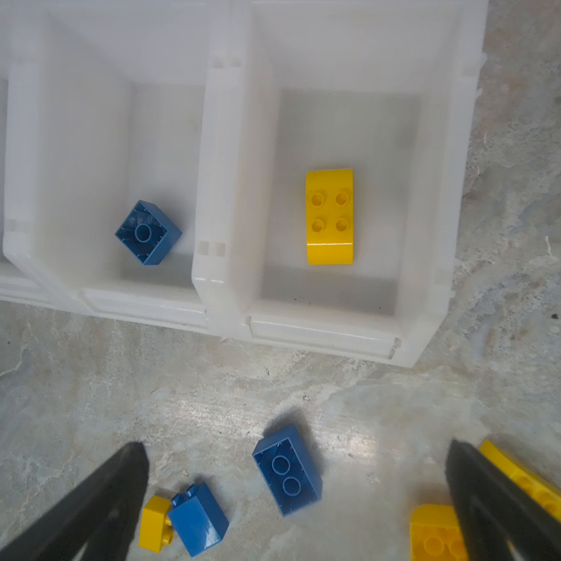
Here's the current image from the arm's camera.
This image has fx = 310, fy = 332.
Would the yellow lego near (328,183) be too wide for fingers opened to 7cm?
no

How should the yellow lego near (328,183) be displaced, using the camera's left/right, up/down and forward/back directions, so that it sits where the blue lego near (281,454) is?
3.2cm left; 17.8cm down; 1.5cm forward

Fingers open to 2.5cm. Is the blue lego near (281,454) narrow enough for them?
no

